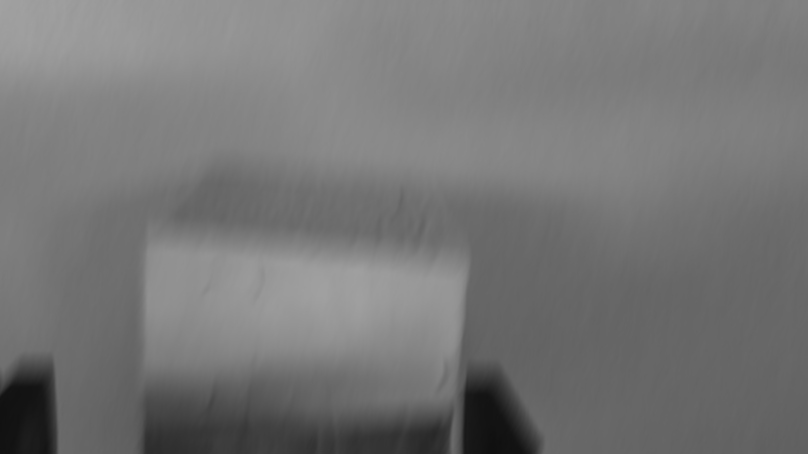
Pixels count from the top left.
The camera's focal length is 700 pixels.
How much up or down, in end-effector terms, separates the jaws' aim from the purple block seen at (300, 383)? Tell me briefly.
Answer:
Move 2.3 cm up.
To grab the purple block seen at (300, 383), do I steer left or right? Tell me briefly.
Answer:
Should be right.
